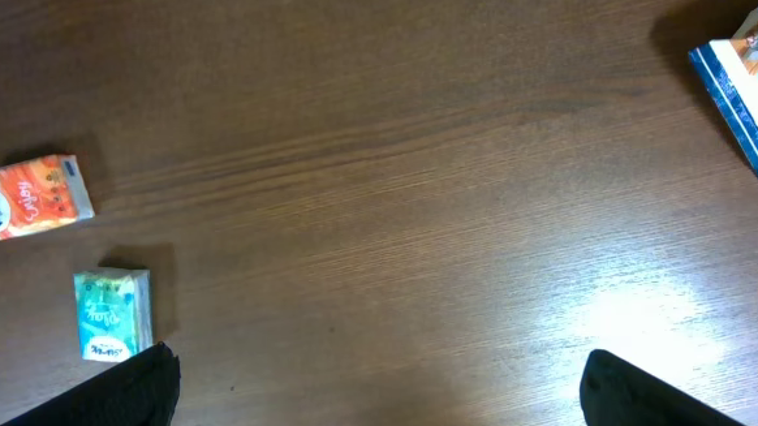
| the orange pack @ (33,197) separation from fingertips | 36.1 cm |
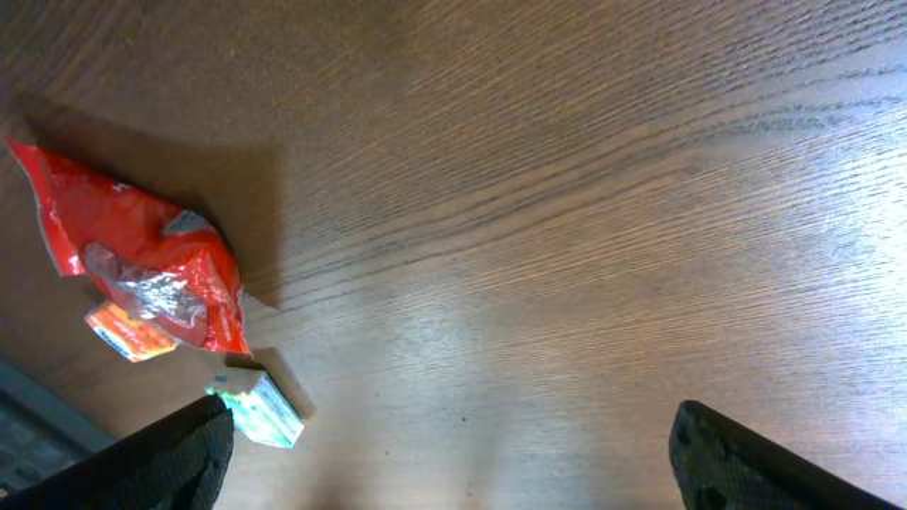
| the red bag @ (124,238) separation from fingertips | 25.1 cm |
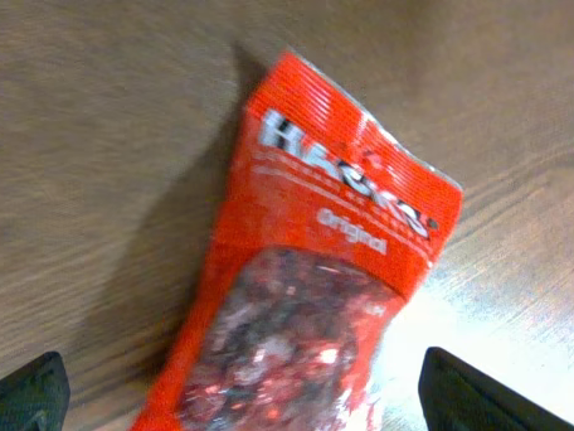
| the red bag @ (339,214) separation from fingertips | 7.8 cm |
